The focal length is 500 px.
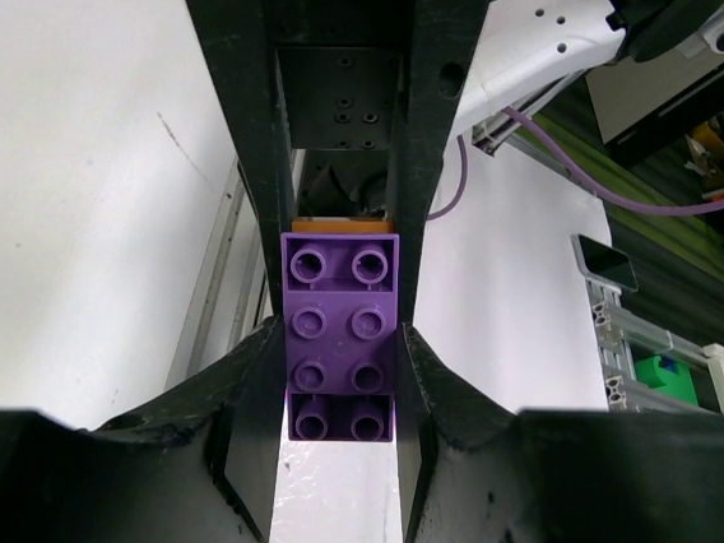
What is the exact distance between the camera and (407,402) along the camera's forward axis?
0.105m

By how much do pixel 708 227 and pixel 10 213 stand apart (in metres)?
4.431

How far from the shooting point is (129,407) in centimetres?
37.4

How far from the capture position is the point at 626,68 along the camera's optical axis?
10.903 ft

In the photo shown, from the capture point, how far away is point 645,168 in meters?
3.489

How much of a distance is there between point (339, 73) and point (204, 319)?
1.057ft

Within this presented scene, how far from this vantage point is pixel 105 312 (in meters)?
0.394

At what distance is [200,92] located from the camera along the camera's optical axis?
543 mm

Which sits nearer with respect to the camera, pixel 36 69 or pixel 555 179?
pixel 36 69

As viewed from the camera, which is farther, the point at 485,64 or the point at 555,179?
the point at 555,179

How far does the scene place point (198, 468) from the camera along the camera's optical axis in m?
0.066

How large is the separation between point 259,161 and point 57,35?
1.550ft

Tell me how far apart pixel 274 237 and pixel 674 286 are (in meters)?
3.421

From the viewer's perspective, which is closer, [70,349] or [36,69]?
[70,349]

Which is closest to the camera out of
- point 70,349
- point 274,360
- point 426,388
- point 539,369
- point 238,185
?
point 426,388

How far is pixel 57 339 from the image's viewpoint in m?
0.368

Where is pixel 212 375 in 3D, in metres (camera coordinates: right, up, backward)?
(-0.030, -0.021, -0.099)

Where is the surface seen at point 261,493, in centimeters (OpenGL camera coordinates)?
(-2.2, -4.8, -10.8)

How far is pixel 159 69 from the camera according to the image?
0.527m

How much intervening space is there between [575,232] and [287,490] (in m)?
0.657

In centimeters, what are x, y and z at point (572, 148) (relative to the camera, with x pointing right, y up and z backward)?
(125.8, 73.3, -298.2)

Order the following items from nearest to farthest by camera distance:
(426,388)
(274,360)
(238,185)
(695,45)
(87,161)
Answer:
(426,388) < (274,360) < (87,161) < (238,185) < (695,45)

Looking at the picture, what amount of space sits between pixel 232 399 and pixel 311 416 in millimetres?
71
